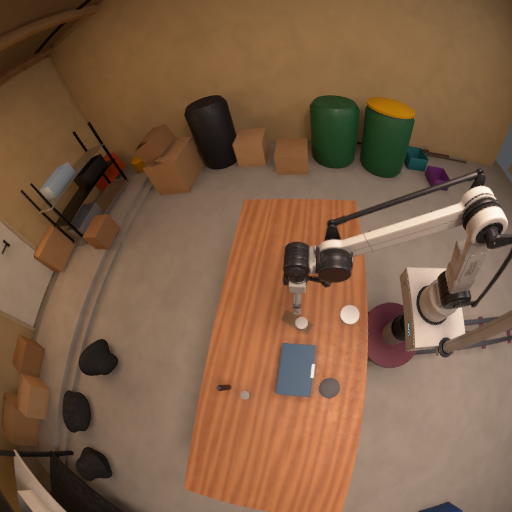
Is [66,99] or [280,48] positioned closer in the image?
[280,48]

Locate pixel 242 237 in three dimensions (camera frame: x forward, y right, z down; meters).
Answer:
(1.269, -0.077, -0.105)

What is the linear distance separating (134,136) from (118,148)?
1.848 ft

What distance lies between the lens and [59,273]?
8.077ft

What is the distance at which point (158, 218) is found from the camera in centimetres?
269.5

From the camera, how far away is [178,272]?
7.177 feet

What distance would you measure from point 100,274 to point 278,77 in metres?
3.39

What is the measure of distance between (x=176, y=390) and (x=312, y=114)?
10.172 feet

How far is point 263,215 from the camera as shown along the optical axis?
4.355 ft

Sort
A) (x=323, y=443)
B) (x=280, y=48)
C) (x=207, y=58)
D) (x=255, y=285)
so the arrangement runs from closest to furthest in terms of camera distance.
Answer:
(x=323, y=443), (x=255, y=285), (x=280, y=48), (x=207, y=58)

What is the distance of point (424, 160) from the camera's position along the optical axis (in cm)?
218.3

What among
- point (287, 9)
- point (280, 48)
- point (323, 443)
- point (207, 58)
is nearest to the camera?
point (323, 443)

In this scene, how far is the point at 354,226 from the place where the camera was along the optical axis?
116.9 cm

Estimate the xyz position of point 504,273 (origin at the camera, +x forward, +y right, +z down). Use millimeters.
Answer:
(1384, 2813, 198)

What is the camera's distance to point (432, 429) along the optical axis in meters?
0.97

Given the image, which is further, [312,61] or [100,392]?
[312,61]

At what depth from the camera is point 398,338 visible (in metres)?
1.09

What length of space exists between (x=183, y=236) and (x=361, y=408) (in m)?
2.30

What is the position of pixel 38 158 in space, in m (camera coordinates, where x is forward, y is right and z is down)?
(2.097, -3.465, -1.553)

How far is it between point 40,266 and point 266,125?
164.51 inches

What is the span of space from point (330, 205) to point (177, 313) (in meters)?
1.60

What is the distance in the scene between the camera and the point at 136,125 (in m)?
3.03

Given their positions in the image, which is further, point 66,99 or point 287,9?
point 66,99
